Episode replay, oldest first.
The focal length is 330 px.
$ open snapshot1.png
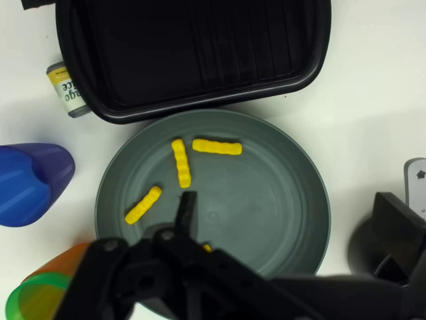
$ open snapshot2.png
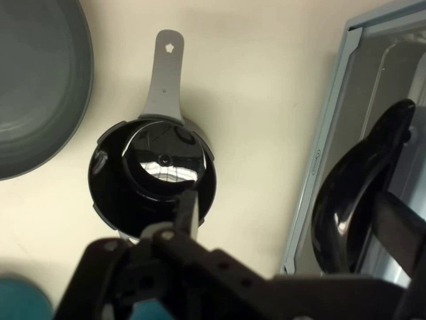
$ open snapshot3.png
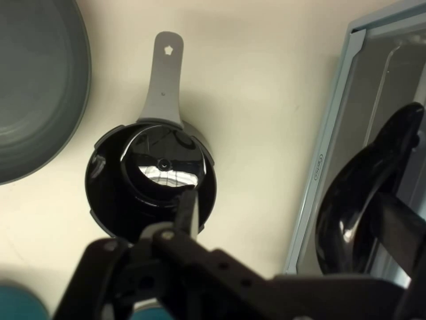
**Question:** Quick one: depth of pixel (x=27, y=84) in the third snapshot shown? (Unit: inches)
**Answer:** Along the camera's viewing axis, pixel (x=27, y=84) in the third snapshot shown is 13.3 inches out.

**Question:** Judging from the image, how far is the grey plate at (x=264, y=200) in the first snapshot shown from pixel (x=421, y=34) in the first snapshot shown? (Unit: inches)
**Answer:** Measured point to point, the grey plate at (x=264, y=200) in the first snapshot shown and pixel (x=421, y=34) in the first snapshot shown are 9.3 inches apart.

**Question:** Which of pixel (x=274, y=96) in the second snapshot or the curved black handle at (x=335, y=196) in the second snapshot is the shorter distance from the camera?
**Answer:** Looking at pixel (x=274, y=96) in the second snapshot and the curved black handle at (x=335, y=196) in the second snapshot, the camera sits closer to the curved black handle at (x=335, y=196) in the second snapshot.

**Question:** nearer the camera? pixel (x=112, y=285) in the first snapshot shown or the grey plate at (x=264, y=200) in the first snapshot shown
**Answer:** For pixel (x=112, y=285) in the first snapshot shown versus the grey plate at (x=264, y=200) in the first snapshot shown, closer to the camera is pixel (x=112, y=285) in the first snapshot shown.

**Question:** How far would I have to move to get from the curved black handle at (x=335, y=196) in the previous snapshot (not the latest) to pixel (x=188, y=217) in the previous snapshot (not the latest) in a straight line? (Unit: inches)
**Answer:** Measured point to point, the curved black handle at (x=335, y=196) in the previous snapshot (not the latest) and pixel (x=188, y=217) in the previous snapshot (not the latest) are 3.7 inches apart.

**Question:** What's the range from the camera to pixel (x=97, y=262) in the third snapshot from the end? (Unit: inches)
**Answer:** Looking through the camera, pixel (x=97, y=262) in the third snapshot from the end is about 4.0 inches away.

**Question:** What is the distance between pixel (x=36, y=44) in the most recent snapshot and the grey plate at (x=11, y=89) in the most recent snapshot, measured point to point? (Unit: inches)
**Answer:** Measured in 3D, the distance from pixel (x=36, y=44) in the most recent snapshot to the grey plate at (x=11, y=89) in the most recent snapshot is 2.1 inches.

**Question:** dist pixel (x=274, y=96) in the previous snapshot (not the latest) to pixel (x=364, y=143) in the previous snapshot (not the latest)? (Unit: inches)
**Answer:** In the real scene, pixel (x=274, y=96) in the previous snapshot (not the latest) and pixel (x=364, y=143) in the previous snapshot (not the latest) are separated by 7.1 inches, point to point.

